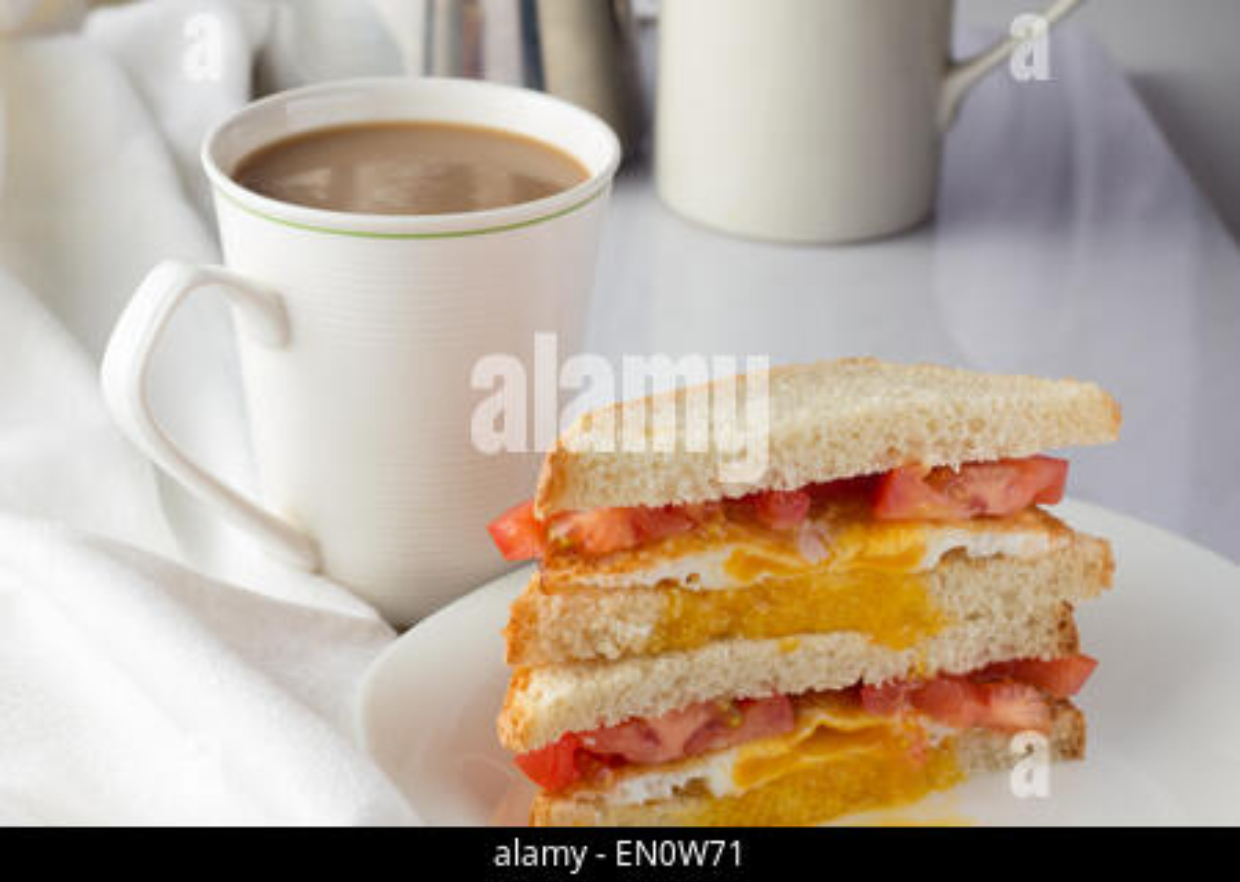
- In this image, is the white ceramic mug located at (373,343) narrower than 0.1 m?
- Yes
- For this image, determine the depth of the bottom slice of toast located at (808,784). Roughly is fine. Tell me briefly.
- 0.49 m or so.
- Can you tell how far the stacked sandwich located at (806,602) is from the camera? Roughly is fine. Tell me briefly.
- Maybe 0.49 m.
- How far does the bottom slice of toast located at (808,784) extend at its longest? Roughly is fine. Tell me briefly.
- Around 0.11 m, longest side.
